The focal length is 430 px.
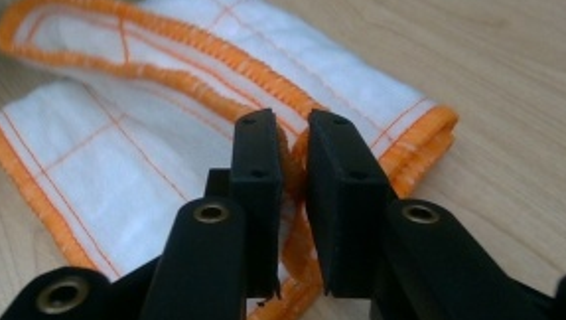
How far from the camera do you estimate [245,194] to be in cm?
7.2

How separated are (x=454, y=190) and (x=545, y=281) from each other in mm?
39

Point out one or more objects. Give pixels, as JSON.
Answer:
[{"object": "orange hem", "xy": [288, 151]}]

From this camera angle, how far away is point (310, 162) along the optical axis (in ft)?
0.31

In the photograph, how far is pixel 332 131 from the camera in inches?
3.55

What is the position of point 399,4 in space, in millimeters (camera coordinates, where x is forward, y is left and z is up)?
(225, -61, 82)

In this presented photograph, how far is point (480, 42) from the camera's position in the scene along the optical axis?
20.9 cm

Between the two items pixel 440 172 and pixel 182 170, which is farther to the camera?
pixel 440 172

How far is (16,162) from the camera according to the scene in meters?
0.15

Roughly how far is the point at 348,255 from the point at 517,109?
0.477 feet

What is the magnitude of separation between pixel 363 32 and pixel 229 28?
7.7cm

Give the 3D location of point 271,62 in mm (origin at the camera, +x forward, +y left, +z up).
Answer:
(159, 5, 37)

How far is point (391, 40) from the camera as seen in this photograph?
210mm

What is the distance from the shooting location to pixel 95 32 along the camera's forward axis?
13.4 centimetres

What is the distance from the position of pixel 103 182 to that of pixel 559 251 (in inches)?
6.25

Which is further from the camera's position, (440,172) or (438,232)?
(440,172)

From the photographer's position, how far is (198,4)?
0.570ft

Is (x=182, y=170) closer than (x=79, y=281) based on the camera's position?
No
